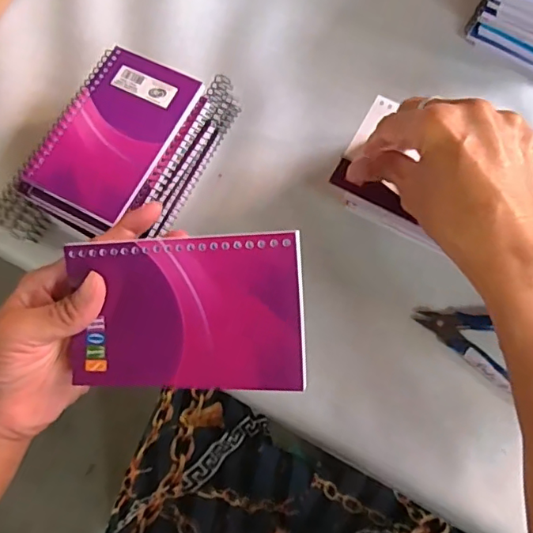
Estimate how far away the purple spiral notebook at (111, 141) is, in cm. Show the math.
Endpoints: (157, 62), (57, 217)
True size ≈ 13.8 cm
Size in pixels = sqrt((157 - 57)^2 + (217 - 62)^2) = 184 px
Focal length ≈ 530 px
Distance from the camera = focal length * true size / size in pixels = 530 * 13.8 / 184 = 39.8 cm
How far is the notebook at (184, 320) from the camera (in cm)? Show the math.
Endpoints: (70, 341), (304, 341)
True size ≈ 12.3 cm
Size in pixels = 304 - 70 = 234 px
Distance from the camera = focal length * true size / size in pixels = 530 * 12.3 / 234 = 27.9 cm
